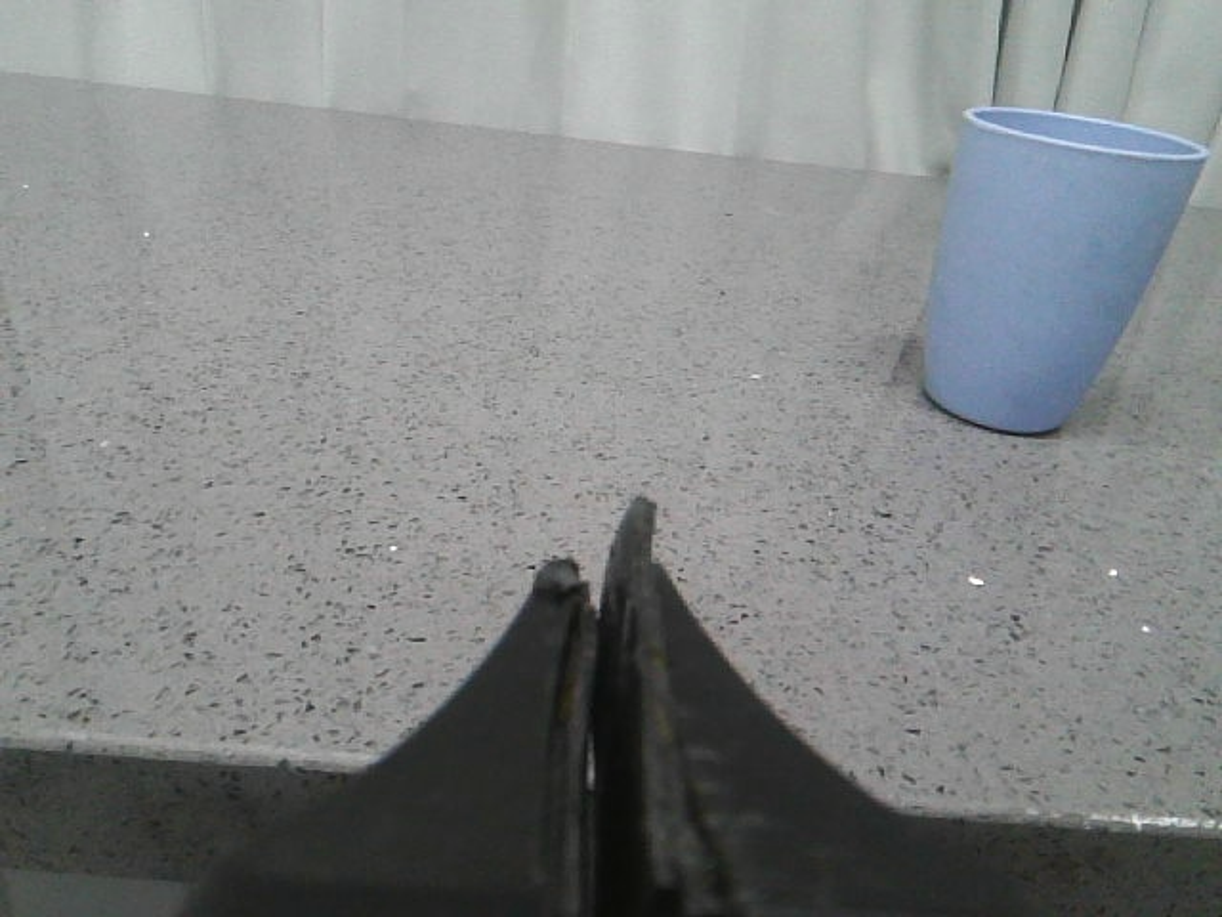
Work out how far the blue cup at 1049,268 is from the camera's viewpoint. Roughly 0.313 m.
